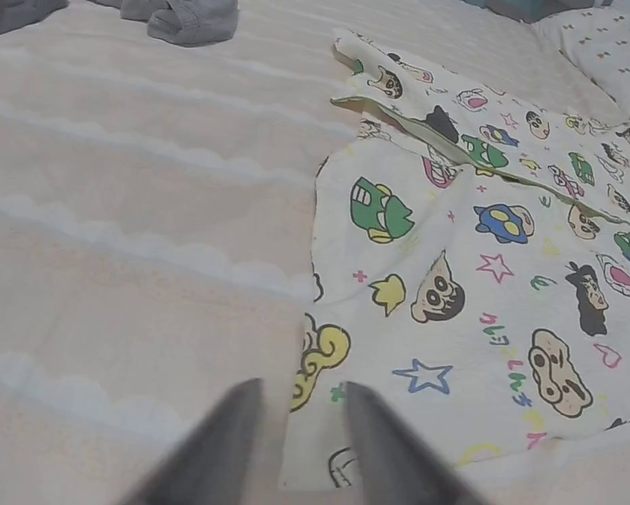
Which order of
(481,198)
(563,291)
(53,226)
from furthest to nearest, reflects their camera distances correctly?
(481,198) > (563,291) > (53,226)

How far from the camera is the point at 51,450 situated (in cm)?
10.3

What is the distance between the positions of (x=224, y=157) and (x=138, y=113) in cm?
8.0

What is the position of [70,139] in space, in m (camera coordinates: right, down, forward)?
(-0.164, -0.072, 0.193)

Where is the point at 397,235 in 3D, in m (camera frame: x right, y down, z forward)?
(0.050, -0.010, 0.208)

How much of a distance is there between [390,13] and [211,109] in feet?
1.781

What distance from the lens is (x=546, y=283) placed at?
21.2 cm

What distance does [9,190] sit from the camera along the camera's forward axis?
6.19 inches

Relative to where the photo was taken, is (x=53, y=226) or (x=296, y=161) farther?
(x=296, y=161)

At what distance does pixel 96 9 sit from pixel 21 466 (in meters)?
0.473

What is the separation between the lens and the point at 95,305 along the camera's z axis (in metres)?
0.140

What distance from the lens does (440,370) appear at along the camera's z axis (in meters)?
0.160

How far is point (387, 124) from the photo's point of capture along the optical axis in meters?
0.288

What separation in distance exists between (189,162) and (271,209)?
0.206 ft

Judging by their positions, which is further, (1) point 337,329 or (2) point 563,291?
(2) point 563,291

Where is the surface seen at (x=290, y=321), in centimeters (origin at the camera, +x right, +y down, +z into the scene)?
(-1.1, 3.2, 16.3)

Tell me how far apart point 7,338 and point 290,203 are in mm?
162

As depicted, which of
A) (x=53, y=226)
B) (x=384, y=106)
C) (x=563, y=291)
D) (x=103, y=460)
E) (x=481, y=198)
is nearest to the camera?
(x=103, y=460)

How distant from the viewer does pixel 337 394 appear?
0.139 metres

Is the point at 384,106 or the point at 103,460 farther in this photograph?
the point at 384,106

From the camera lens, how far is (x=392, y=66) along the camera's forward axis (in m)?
0.306

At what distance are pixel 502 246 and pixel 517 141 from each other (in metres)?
0.203

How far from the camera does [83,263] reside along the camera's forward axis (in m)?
0.149
